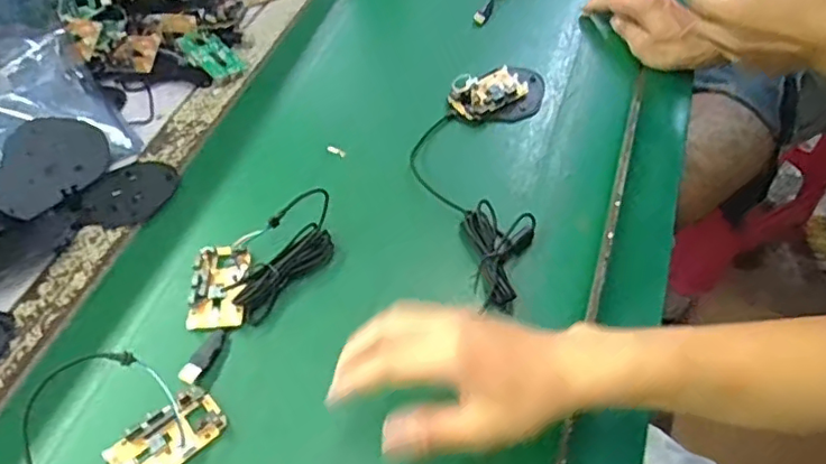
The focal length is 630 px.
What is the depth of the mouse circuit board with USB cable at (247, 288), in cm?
53.3
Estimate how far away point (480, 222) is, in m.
0.598
